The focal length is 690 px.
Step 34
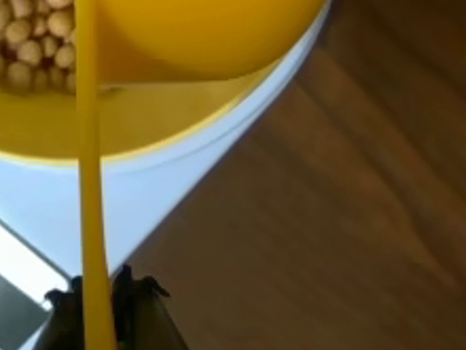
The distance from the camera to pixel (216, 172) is 24.3 cm.
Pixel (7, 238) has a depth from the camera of 21.7 cm.
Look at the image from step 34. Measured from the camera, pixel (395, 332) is 26.9 cm away.
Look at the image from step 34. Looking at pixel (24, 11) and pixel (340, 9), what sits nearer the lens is pixel (24, 11).
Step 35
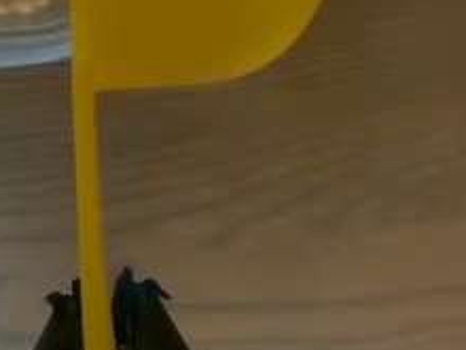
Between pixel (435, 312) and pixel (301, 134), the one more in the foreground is pixel (301, 134).
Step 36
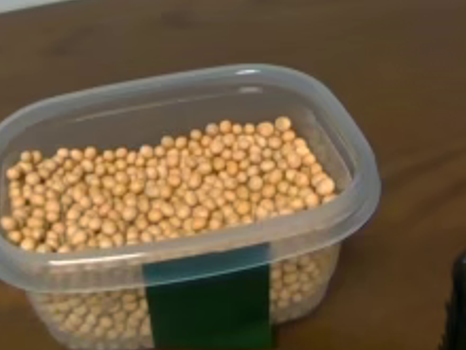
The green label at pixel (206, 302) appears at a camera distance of 27.1 cm.
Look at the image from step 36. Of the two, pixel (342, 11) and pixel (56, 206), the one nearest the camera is pixel (56, 206).
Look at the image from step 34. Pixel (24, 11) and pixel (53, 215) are 7.4 cm apart.
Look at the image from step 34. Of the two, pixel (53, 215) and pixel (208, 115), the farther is pixel (53, 215).
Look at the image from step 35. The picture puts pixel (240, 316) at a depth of 40.8 cm.
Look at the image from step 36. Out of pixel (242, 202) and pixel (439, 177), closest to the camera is pixel (242, 202).
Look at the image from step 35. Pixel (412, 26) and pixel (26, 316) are 24.8 cm apart.
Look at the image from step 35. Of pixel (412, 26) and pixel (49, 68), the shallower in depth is pixel (49, 68).
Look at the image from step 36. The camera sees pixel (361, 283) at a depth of 32.9 cm.
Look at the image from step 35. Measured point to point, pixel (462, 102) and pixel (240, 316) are 17.5 cm apart.
